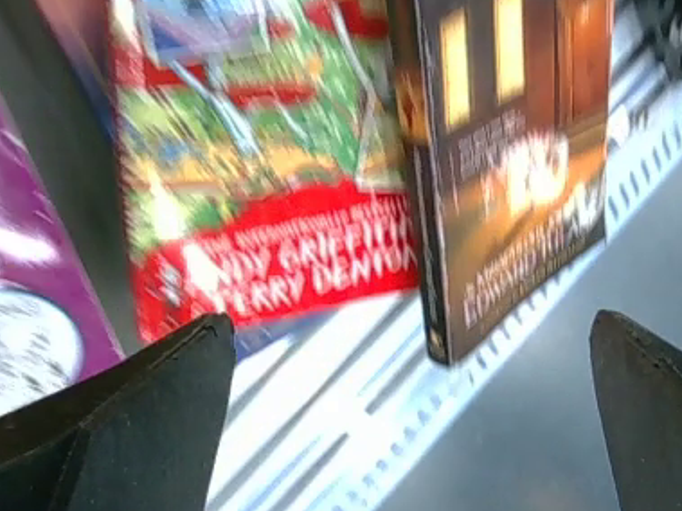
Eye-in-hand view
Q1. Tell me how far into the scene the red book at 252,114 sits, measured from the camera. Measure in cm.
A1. 23.6 cm

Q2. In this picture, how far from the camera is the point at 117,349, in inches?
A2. 10.0 in

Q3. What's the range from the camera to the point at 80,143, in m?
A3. 0.250 m

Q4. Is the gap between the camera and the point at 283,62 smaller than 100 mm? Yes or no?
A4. No

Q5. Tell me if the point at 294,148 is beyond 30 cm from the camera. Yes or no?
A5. No

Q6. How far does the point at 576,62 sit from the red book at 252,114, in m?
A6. 0.146 m

